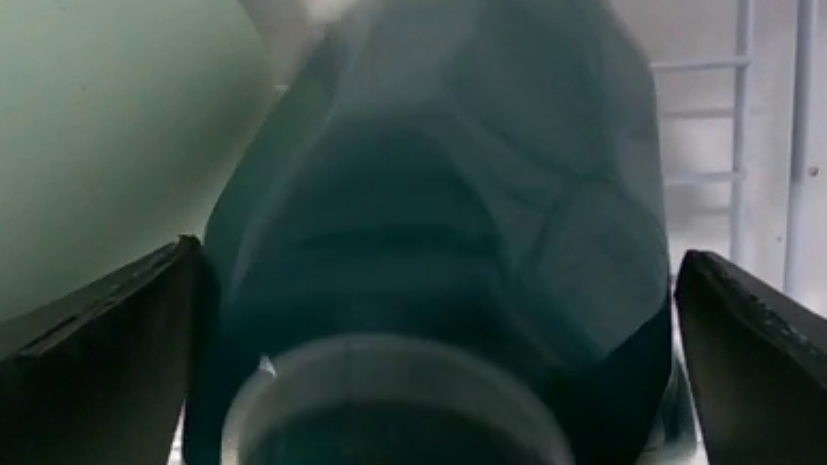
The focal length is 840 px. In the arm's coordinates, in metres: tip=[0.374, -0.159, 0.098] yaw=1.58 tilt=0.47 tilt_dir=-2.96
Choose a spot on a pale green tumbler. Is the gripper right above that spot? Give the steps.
Pale green tumbler: at (39, 111)
Where the gripper would land: (441, 264)
Offset right in the picture ≈ -0.065 m
Offset up in the picture ≈ 0.029 m
Picture right, in the arm's axes = (cos(yaw), sin(yaw)) = (cos(1.58), sin(1.58)) = (-0.009, 1.000)
Picture up, in the arm's axes = (-sin(yaw), cos(yaw)) = (-1.000, -0.009)
Move = offset right · picture right + offset up · picture up = -0.065 · (-0.009, 1.000) + 0.029 · (-1.000, -0.009) = (-0.028, -0.065) m
Goal = tip + move = (0.374, -0.159) + (-0.028, -0.065) = (0.346, -0.224) m
Length of the move = √((-0.028)² + (-0.065)²) = 0.071 m
Lined up (within 0.02 m)? 0.071 ≥ 0.02, so no
